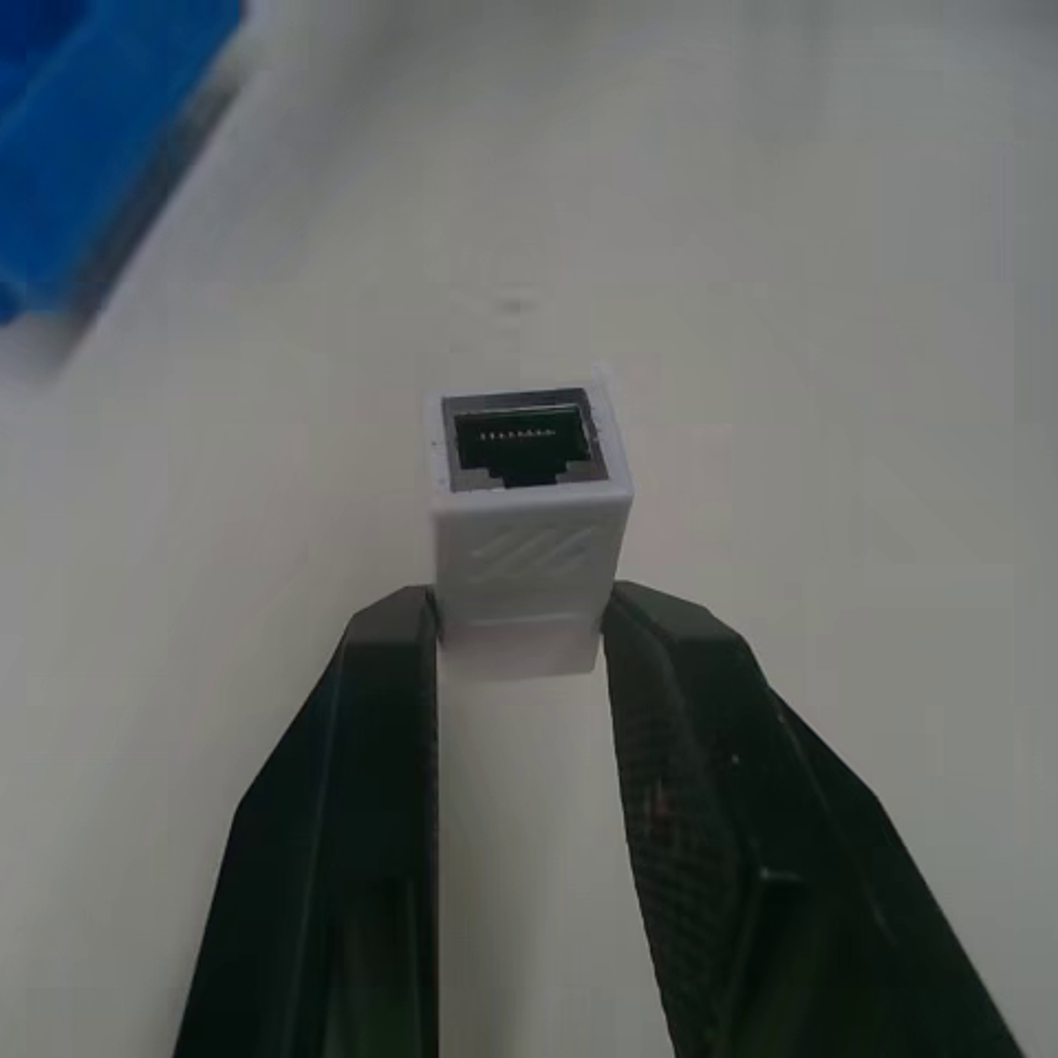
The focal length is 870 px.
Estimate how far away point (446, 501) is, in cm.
8.3
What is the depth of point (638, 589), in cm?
9.7
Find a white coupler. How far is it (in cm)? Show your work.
Position in the image: (523, 512)
Opposite edges: (435, 530), (625, 524)
Size in the image = √((625 - 435)² + (530 - 524)²) = 190 px
Real size ≈ 1.9 cm
Depth = focal length × real size / size in the image = 870 × 1.9 / 190 = 8.7 cm
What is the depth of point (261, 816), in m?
0.065
